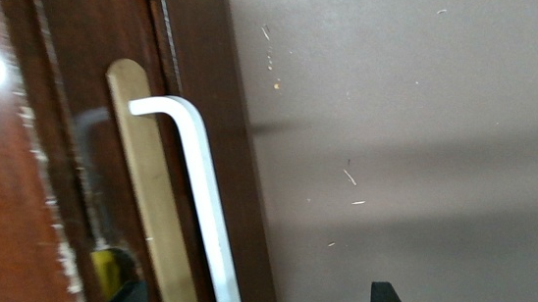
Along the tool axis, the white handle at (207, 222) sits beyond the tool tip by 0.024 m.
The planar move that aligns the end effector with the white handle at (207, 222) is 0.027 m left and 0.024 m up.
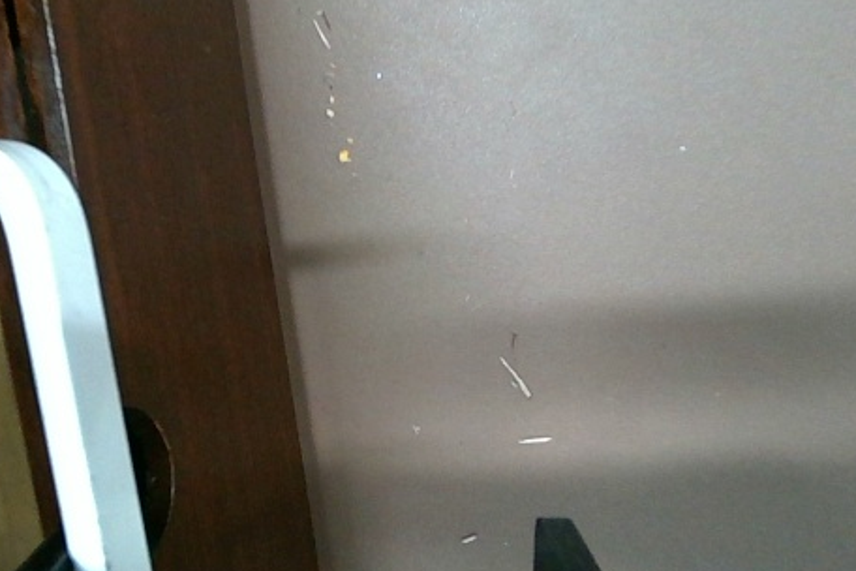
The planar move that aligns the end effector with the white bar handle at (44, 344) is 0.044 m left and 0.051 m up.
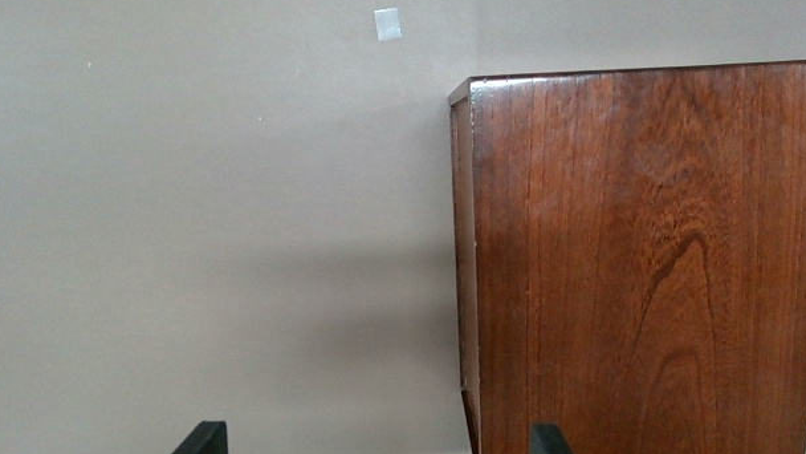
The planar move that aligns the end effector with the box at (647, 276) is 0.179 m right and 0.018 m up.
